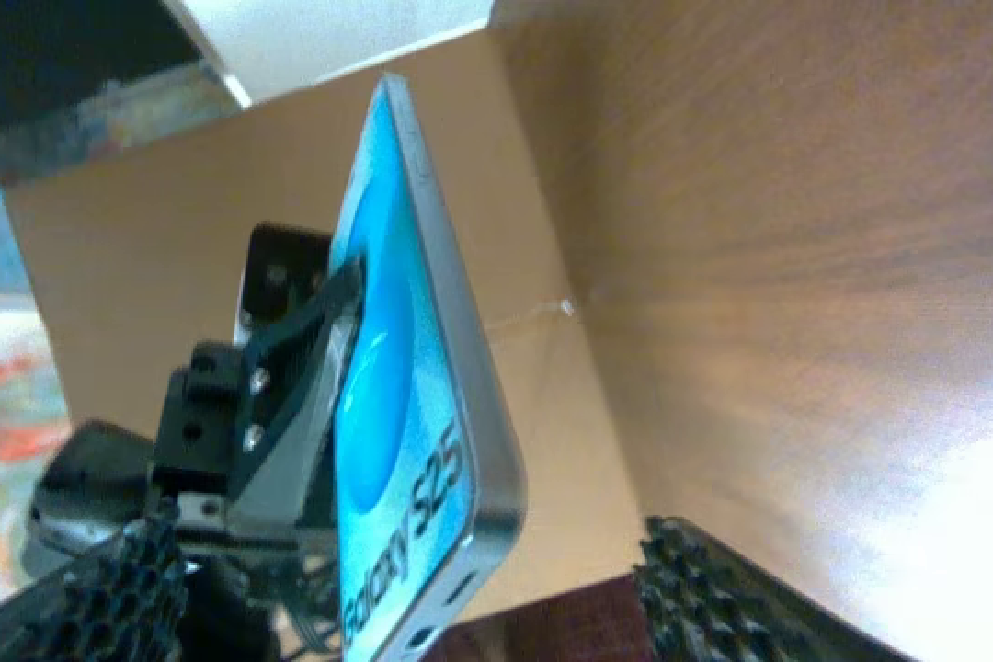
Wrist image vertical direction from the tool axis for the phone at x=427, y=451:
up
